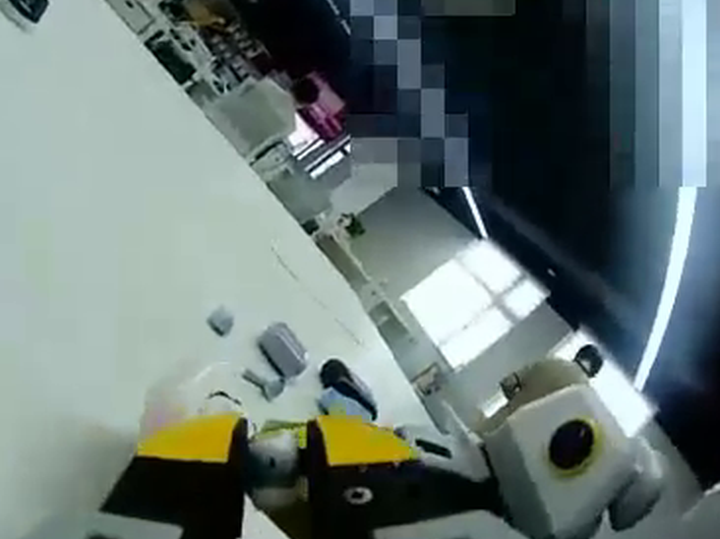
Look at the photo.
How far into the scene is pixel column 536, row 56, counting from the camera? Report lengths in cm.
256.9
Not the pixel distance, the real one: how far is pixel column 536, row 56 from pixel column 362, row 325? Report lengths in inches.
102.1
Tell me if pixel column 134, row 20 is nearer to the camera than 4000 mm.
Yes
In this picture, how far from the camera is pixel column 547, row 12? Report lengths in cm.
209.3
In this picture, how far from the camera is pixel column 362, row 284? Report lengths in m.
4.597
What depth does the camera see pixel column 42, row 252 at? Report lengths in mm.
148
